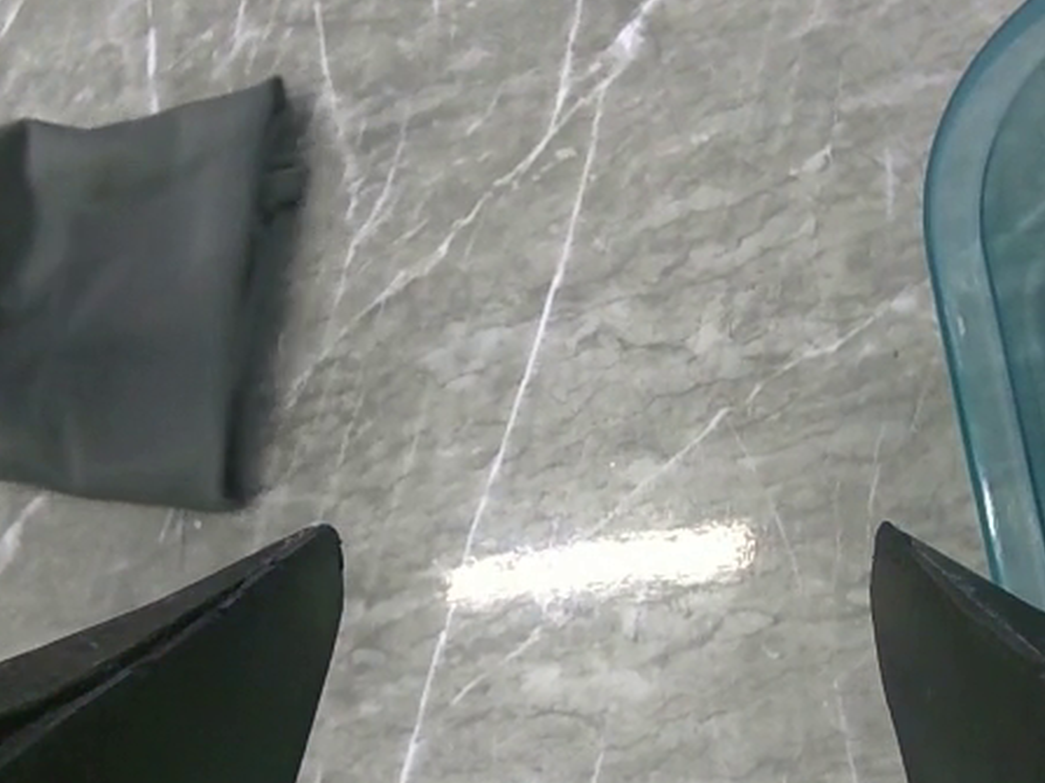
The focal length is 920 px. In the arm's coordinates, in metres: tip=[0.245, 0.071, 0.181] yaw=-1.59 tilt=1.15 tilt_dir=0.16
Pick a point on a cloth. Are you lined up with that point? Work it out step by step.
Cloth: at (108, 258)
Where the gripper would land if lowered vertically: (817, 611)
Error right in the picture: about -0.313 m
Error up in the picture: about 0.166 m
Picture right, in the arm's axes = (cos(yaw), sin(yaw)) = (cos(-1.59), sin(-1.59)) = (-0.019, -1.000)
Picture up, in the arm's axes = (-sin(yaw), cos(yaw)) = (1.000, -0.019)
Move = error right * picture right + error up * picture up = -0.313 * (-0.019, -1.000) + 0.166 * (1.000, -0.019) = (0.172, 0.310) m
Goal = tip + move = (0.245, 0.071) + (0.172, 0.310) = (0.417, 0.381) m
Distance to move = sqrt(0.172^2 + 0.310^2) = 0.355 m
Lined up (within 0.02 m)? 0.355 >= 0.02, so no
